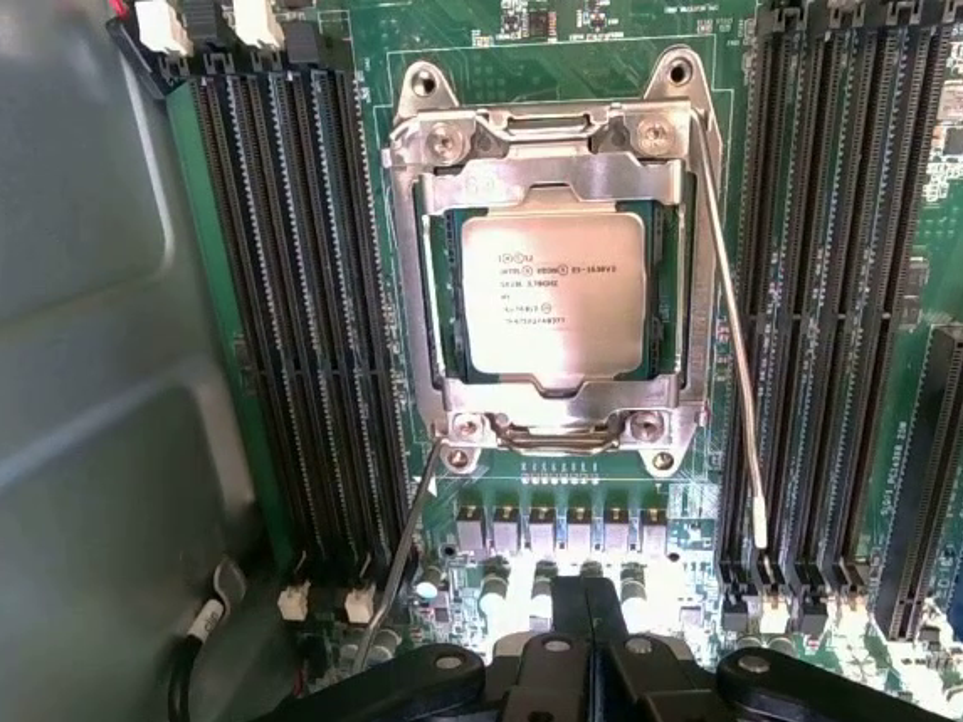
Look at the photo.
To grasp the cpu, the gripper must open about 1.7in.
The actual distance between the cpu at x=550, y=299 and the motherboard at x=380, y=34 is close to 2.8in.
The cpu is at a depth of 6.2in.
